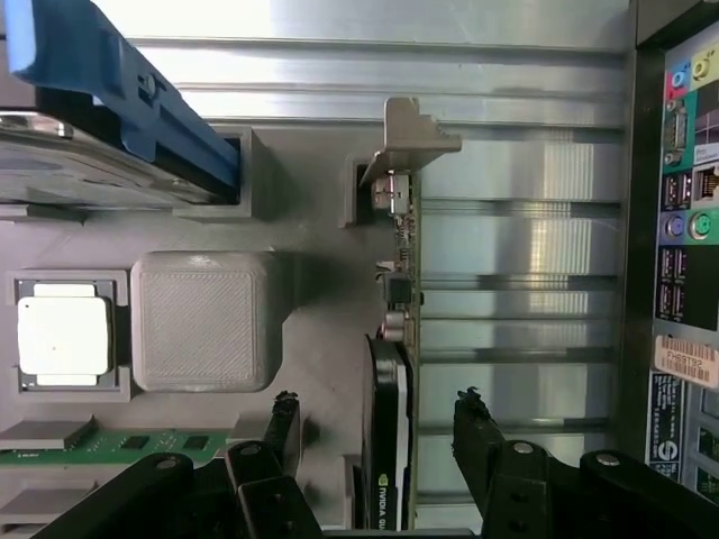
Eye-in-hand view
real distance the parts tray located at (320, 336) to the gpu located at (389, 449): 3.4 inches
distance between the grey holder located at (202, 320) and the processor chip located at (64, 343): 6.6 inches
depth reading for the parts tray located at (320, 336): 9.1 inches
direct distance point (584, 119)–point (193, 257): 8.8 inches
